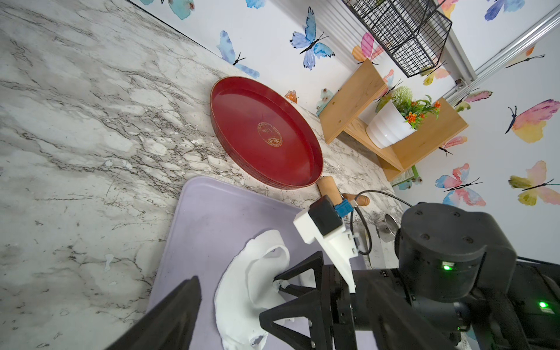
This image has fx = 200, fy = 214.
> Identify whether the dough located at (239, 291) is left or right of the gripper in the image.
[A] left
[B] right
[A]
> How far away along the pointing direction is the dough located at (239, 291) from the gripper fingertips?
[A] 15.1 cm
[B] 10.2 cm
[B]
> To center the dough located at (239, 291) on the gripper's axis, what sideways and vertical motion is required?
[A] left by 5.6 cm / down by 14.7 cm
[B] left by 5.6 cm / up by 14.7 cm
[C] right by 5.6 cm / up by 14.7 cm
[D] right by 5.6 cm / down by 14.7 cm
[A]
